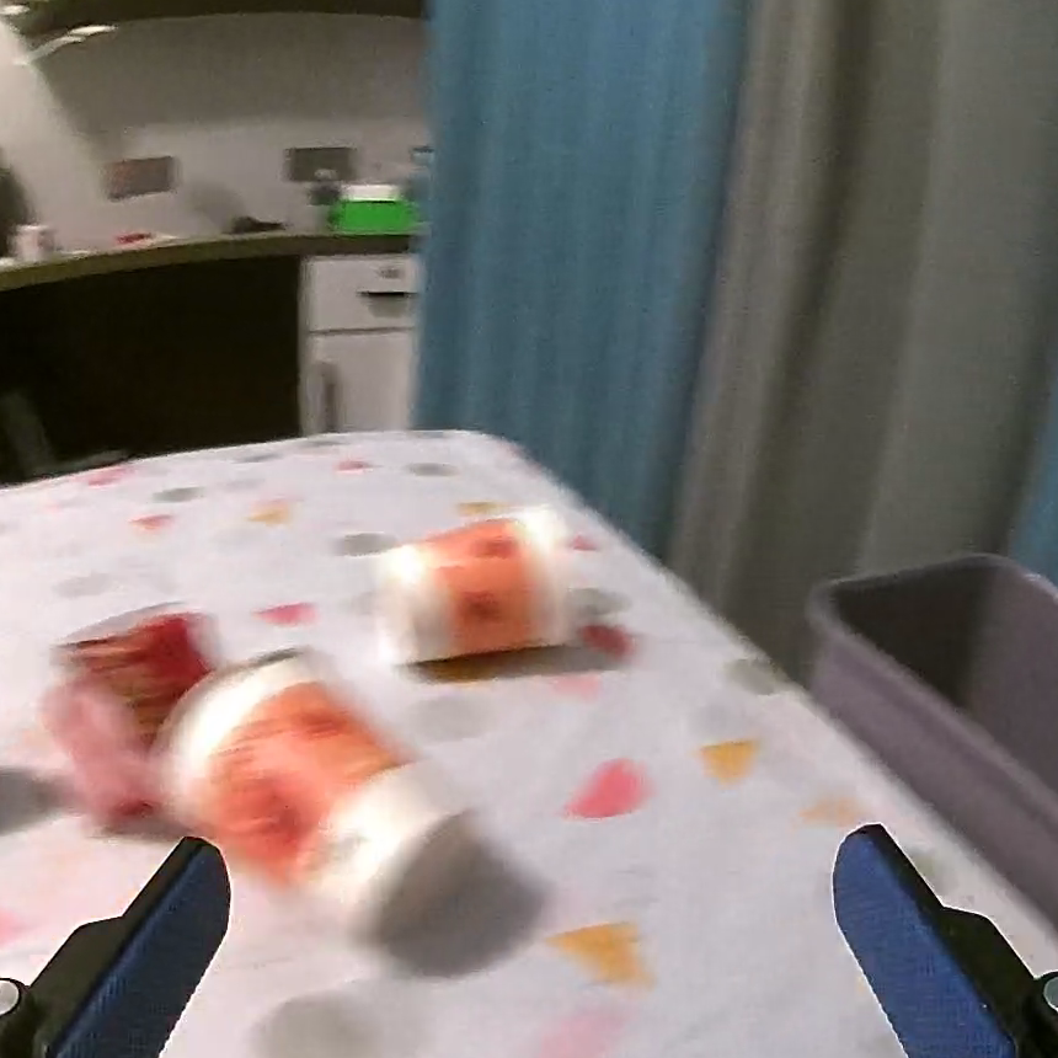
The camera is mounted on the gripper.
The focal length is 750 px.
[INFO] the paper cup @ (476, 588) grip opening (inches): 2.3
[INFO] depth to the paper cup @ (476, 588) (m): 0.329
